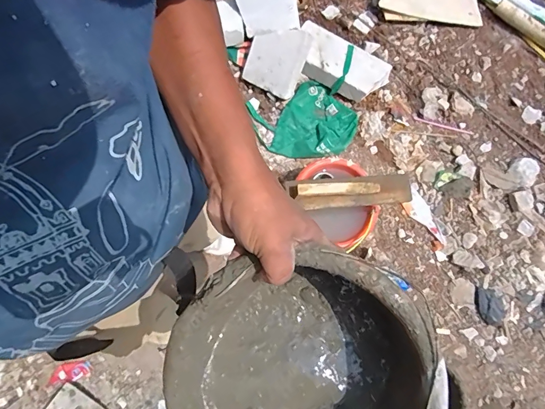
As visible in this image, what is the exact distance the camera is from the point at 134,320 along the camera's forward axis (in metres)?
0.747

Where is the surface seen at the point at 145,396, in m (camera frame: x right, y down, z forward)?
(-0.408, 0.622, 1.248)

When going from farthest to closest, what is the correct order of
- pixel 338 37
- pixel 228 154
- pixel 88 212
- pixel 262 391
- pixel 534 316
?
pixel 338 37 → pixel 534 316 → pixel 262 391 → pixel 228 154 → pixel 88 212

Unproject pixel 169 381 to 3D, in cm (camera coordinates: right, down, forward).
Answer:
(-9.9, 17.2, 37.3)

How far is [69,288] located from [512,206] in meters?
1.548

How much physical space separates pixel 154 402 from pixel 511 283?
4.300 feet

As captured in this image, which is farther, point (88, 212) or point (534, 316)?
point (534, 316)

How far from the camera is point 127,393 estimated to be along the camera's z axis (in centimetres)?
124.7

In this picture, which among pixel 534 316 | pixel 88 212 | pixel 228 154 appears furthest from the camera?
pixel 534 316

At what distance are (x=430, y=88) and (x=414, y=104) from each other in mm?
90

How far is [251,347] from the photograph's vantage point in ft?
1.364

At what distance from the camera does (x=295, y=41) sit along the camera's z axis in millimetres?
1370

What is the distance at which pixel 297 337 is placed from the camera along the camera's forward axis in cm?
41.7

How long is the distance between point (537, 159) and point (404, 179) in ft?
2.171

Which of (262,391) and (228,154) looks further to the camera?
(262,391)

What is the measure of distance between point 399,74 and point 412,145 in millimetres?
338

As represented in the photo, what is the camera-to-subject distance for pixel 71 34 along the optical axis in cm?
19.5

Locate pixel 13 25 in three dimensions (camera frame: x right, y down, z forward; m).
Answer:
(-0.112, -0.078, 0.172)

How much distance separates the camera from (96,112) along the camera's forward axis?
9.29 inches

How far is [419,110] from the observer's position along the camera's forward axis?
4.985ft

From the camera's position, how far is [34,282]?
0.907 ft

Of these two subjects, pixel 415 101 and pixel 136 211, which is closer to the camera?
pixel 136 211

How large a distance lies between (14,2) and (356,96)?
1419 millimetres
